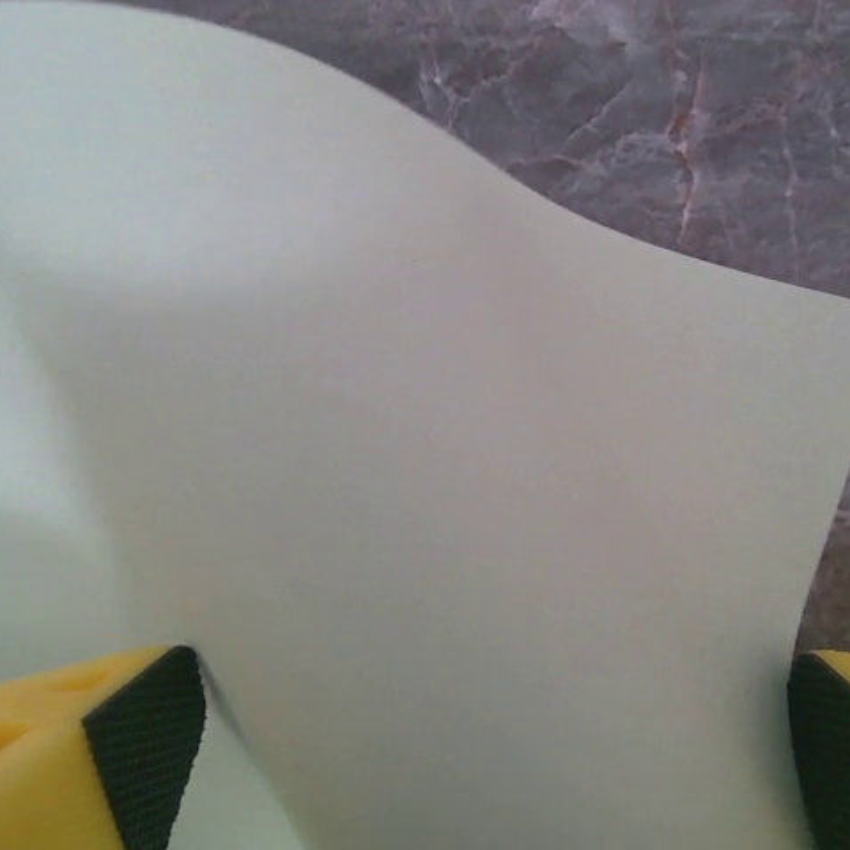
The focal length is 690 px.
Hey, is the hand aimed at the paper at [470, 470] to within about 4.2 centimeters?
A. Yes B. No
A
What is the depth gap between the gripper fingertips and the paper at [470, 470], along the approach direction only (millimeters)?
13 millimeters
